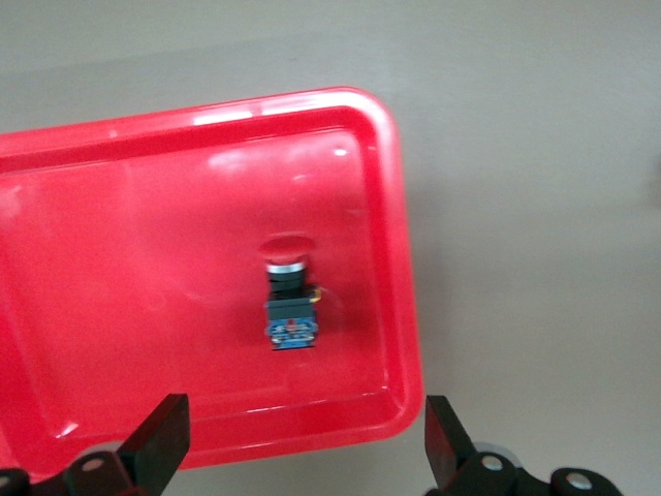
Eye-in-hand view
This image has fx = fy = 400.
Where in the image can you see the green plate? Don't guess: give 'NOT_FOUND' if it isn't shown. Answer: NOT_FOUND
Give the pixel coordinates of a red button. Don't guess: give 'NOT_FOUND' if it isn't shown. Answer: x=291, y=301
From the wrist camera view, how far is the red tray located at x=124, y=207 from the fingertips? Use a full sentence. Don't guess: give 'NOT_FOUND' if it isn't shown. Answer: The straight-line distance between the gripper tips and the red tray located at x=124, y=207 is 0.214 m.
